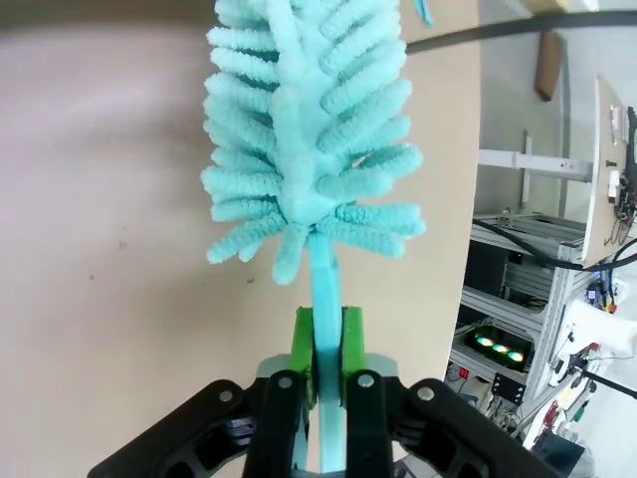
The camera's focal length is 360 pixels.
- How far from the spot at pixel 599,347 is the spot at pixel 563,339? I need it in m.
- About 0.59 meters.
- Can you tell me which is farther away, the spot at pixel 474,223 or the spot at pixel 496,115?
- The spot at pixel 496,115.
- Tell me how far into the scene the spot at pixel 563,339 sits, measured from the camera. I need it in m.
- About 1.02 meters.
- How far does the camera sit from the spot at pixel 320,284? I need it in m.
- About 0.12 meters.
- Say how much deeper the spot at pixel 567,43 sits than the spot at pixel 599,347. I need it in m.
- About 0.65 meters.
